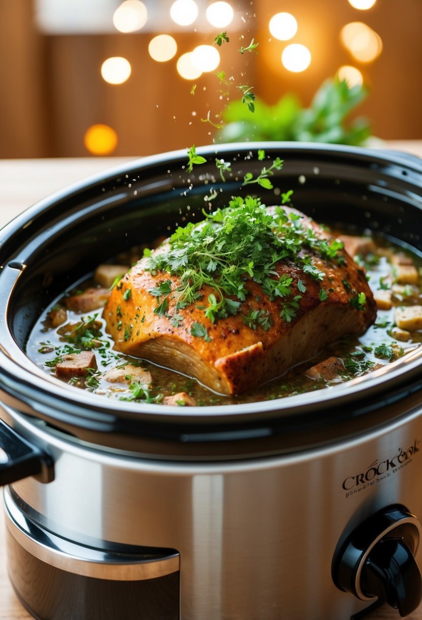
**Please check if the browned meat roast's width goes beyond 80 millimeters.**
Yes.

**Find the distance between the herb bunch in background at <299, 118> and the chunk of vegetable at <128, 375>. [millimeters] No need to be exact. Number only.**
781

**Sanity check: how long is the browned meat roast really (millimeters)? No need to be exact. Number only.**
175

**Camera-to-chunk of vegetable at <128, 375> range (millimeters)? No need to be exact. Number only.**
720

